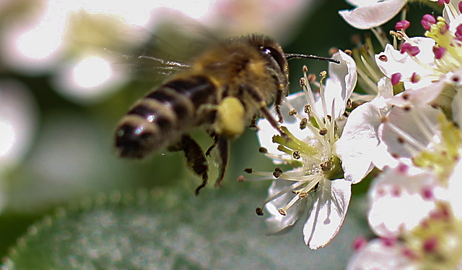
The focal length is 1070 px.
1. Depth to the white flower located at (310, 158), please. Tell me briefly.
About 2.7 in from the camera.
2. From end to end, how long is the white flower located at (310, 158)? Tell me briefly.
I'd guess 0.5 in.
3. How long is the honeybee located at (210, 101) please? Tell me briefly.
Roughly 0.6 in at its longest.
